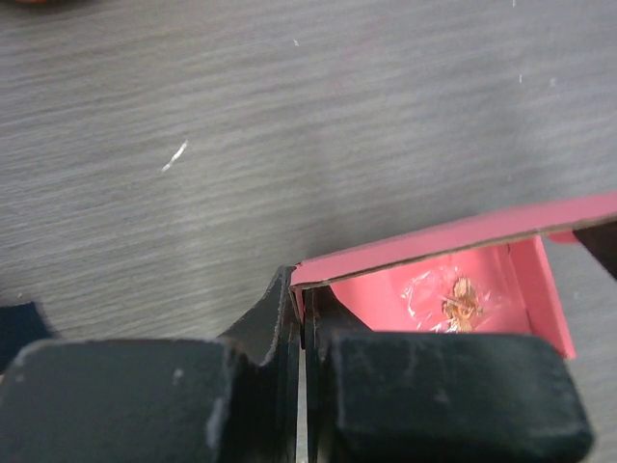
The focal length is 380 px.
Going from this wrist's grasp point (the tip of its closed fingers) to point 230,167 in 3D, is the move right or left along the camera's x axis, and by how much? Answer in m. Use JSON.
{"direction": "left", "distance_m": 0.047}

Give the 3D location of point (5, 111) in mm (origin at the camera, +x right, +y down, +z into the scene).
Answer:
(-205, -82, 252)

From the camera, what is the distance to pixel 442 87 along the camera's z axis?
25.1 centimetres

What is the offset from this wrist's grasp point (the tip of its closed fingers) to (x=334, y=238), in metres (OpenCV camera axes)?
(0.019, -0.015, 0.087)

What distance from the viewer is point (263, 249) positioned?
0.23 metres

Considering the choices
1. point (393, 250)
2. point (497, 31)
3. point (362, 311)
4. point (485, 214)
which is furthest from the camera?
point (497, 31)

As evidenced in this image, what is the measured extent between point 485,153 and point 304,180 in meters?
0.12

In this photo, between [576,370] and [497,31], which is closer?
[576,370]

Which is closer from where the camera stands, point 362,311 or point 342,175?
point 362,311

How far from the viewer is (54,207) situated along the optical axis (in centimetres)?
24.1

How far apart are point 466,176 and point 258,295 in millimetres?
151

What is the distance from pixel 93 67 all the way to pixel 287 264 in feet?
0.62

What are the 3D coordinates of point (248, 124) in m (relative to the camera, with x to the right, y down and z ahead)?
(-0.040, -0.071, 0.248)

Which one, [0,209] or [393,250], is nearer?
[393,250]

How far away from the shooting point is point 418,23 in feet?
0.85

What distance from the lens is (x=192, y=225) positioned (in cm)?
23.8

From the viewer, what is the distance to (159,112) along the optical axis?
0.25 meters

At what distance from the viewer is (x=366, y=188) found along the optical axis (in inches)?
9.48

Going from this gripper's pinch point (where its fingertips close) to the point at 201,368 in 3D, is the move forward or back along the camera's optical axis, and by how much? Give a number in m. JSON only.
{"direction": "back", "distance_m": 0.117}

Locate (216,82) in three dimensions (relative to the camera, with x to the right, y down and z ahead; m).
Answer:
(-0.062, -0.101, 0.253)

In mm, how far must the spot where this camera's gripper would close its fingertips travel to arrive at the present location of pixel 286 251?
87

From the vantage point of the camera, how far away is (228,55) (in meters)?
0.26

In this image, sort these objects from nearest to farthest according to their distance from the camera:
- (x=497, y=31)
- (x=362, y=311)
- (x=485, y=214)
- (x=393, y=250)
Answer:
(x=393, y=250)
(x=362, y=311)
(x=485, y=214)
(x=497, y=31)

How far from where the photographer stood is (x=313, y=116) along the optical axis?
249 mm

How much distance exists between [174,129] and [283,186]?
82mm

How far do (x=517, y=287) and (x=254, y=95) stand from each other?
0.20 meters

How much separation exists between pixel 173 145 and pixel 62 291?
11.5cm
